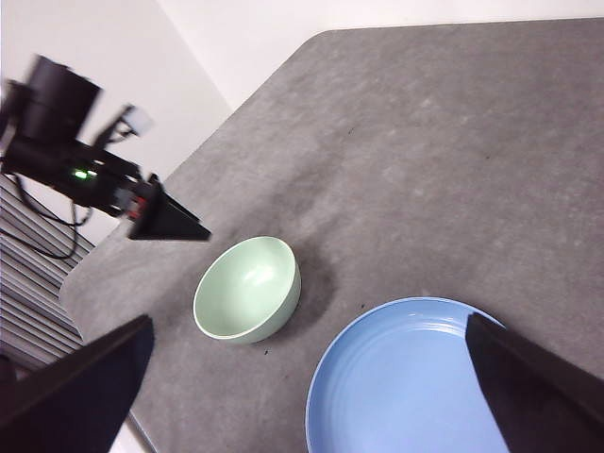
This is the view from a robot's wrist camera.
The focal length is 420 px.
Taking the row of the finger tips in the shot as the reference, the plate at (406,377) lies below it.
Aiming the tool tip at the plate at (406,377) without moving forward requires 3.5 inches right and 7.8 inches down.
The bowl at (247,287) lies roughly 17.5 inches from the fingertips.
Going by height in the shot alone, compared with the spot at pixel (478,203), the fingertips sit lower.
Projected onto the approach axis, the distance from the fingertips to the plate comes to 8.3 inches.
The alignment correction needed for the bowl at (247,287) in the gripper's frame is 3.2 inches left and 8.1 inches down.
